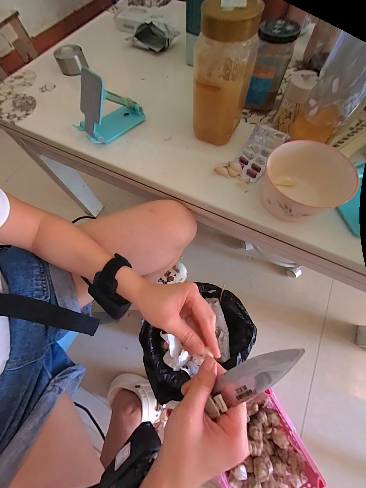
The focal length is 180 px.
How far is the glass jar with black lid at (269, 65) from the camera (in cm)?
33.4
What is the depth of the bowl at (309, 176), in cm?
25.9
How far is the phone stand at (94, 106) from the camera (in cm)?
32.6
